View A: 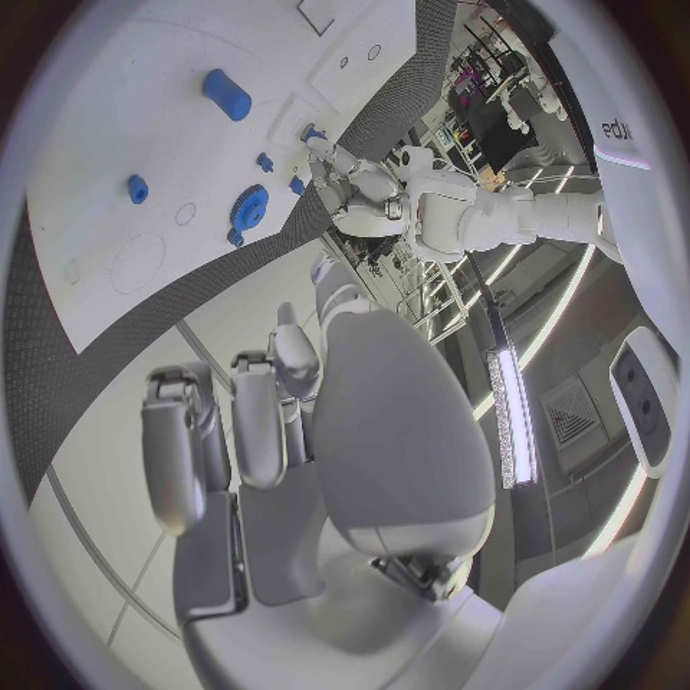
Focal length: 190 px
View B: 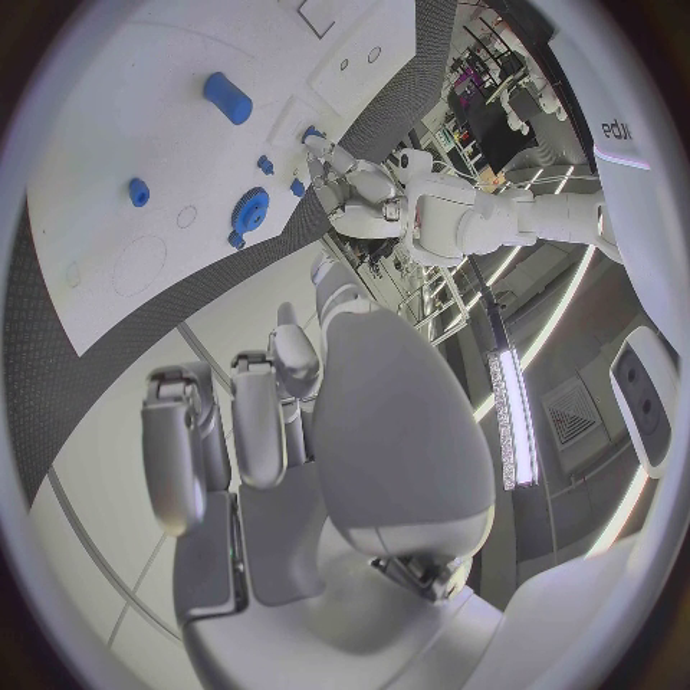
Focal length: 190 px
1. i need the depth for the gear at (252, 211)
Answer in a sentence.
The gear at (252, 211) sits about 226 mm away.
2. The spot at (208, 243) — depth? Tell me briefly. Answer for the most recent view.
Maybe 220 mm.
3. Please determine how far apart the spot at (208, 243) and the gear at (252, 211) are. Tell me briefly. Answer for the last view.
Approximately 69 mm.
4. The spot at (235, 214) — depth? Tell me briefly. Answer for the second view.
Approximately 217 mm.
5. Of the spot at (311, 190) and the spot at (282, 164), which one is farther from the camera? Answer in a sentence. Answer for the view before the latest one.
The spot at (311, 190) lies farther out.
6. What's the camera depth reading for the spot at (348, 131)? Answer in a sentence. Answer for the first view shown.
It's roughly 278 mm from the lens.
